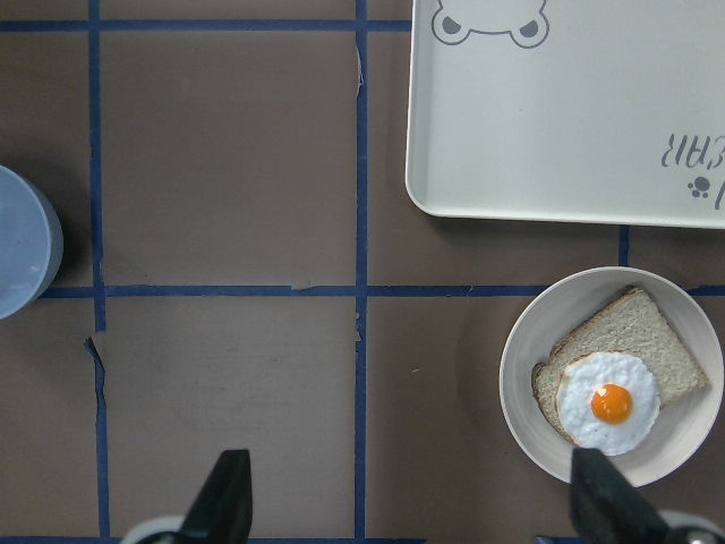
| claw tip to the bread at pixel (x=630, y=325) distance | 14.8 inches |
